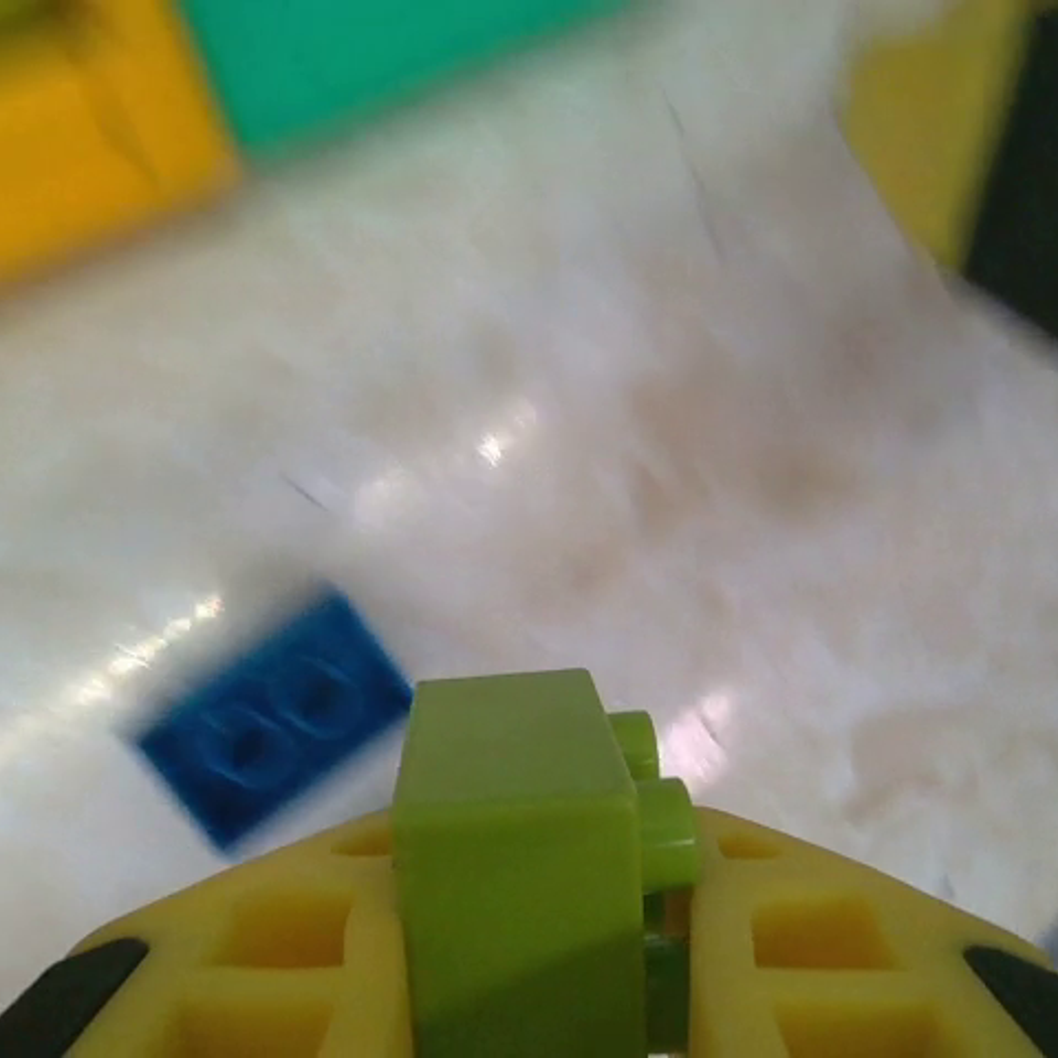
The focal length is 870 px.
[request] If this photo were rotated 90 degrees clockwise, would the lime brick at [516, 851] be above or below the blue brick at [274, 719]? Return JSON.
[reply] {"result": "below"}
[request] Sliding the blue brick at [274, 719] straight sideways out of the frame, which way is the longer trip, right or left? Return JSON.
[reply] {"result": "right"}
